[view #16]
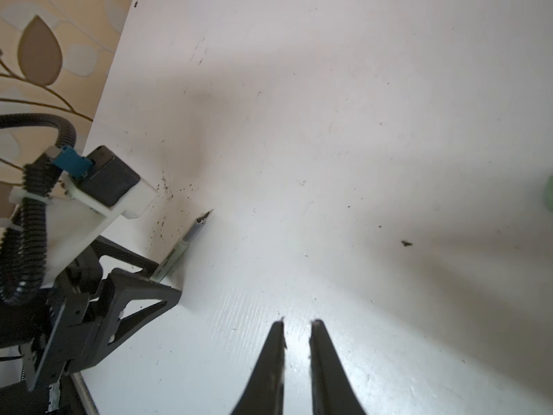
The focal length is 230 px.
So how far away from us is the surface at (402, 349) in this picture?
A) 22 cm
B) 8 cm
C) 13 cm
C)
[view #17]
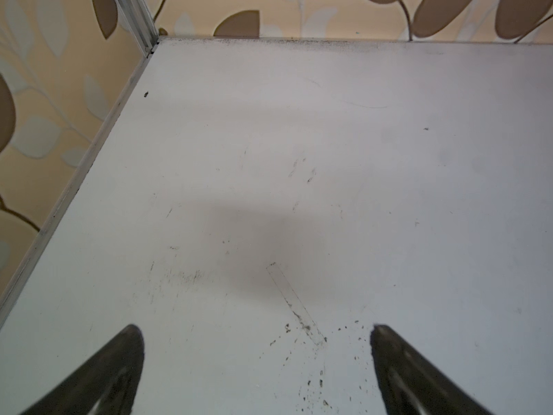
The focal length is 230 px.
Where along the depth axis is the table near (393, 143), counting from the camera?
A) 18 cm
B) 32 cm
B)
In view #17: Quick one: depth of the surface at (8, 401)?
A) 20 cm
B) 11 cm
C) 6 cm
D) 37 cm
A)
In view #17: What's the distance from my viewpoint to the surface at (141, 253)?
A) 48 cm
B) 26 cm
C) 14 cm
B)
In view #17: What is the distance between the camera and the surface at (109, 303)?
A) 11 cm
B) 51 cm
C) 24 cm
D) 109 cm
C)
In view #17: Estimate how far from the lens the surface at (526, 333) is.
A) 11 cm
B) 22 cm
B)
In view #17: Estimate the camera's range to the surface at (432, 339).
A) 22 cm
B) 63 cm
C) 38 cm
A)
